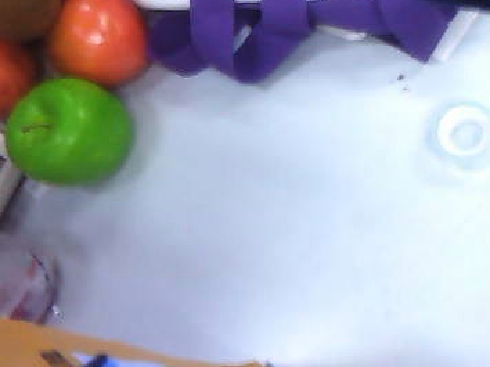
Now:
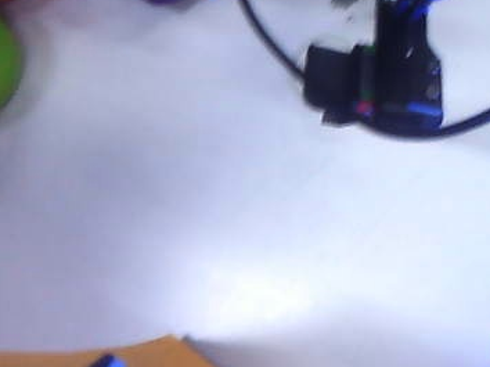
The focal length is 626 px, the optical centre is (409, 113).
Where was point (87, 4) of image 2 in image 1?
[188, 86]
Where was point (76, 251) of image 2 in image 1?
[176, 293]
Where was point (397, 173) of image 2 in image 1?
[448, 219]
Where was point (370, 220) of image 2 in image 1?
[425, 261]
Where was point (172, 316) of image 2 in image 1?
[256, 348]
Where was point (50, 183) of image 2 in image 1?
[155, 235]
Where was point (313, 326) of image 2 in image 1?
[378, 355]
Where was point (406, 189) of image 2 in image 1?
[456, 232]
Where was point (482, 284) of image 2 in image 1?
out of view
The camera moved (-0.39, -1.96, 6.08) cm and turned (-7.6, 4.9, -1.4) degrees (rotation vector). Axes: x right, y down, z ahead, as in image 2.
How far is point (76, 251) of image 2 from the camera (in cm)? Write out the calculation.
Match in image 1: (176, 293)
Lens distortion: small
Without the rotation = (176, 293) rotated by (7.6, -4.9, 1.4) degrees = (117, 204)
Disparity in y = 204 - 251 = -47 px
Pixels from centre = 204 - 113 = 91 px
Depth = (focal length × move down - pixels from centre × move ahead) / disparity = (626 × (-1.96) - 91 × 6.08) / (-47) = (-1226.96 - 553.28) / (-47) = -1780.24 / (-47) = 37.9 cm
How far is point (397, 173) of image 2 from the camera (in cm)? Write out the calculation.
Match in image 1: (448, 219)
Lens distortion: small
Without the rotation = (448, 219) rotated by (7.6, -4.9, 1.4) degrees = (393, 135)
Disparity in y = 135 - 173 = -38 px
Pixels from centre = 135 - 113 = 22 px
Depth = (focal length × move down - pixels from centre × move ahead) / disparity = (626 × (-1.96) - 22 × 6.08) / (-38) = (-1226.96 - 133.76) / (-38) = -1360.72 / (-38) = 35.8 cm
